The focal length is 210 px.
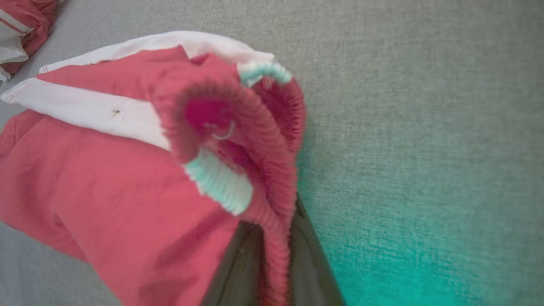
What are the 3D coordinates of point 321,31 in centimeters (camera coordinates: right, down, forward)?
(2.6, -7.3, 10.9)

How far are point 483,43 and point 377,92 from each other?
0.154 ft

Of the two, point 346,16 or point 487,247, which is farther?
point 346,16

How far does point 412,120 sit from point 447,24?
4.8cm

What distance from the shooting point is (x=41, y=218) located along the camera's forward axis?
150 millimetres

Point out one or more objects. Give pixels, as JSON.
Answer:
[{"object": "red elastic waistband", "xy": [238, 128]}]

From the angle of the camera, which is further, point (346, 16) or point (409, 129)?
point (346, 16)

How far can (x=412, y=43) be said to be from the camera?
3.63 inches

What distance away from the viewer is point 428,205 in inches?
3.10

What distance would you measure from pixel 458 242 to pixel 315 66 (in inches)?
3.80

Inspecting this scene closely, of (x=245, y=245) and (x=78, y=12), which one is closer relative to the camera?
(x=245, y=245)

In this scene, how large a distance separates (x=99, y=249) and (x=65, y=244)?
0.215 feet

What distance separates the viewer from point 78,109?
13.9 centimetres

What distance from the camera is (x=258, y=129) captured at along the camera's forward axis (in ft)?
0.232

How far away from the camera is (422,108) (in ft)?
0.281

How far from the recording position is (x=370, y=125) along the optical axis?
91 millimetres

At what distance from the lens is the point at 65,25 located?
0.252 m

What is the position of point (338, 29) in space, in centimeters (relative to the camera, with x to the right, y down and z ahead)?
(3.4, -7.3, 10.6)
